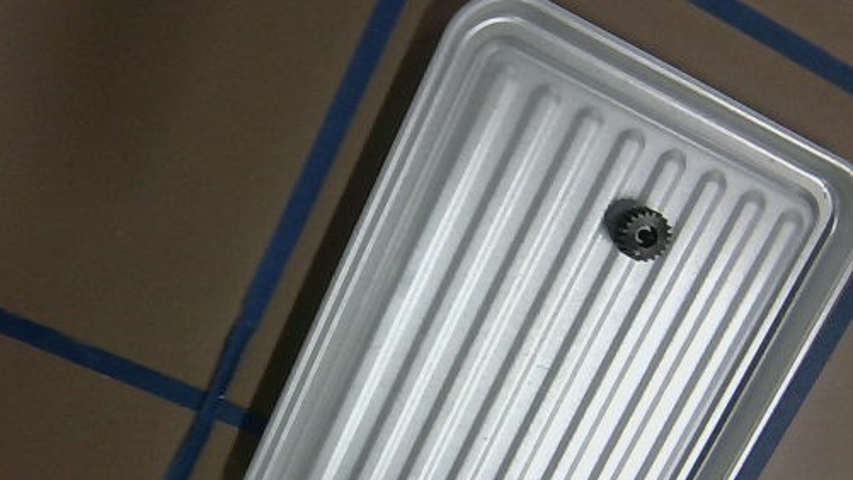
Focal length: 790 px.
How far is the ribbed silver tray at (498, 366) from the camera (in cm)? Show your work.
Physical span: about 20.2 cm
Edges: (346, 251), (745, 450)
Span in the image = sqrt((745 - 346)^2 + (450 - 251)^2) = 446 px
Depth = focal length * physical span / span in the image = 790 * 20.2 / 446 = 35.8 cm
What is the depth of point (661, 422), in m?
0.356
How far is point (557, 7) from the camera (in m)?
0.312
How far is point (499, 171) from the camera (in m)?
0.324
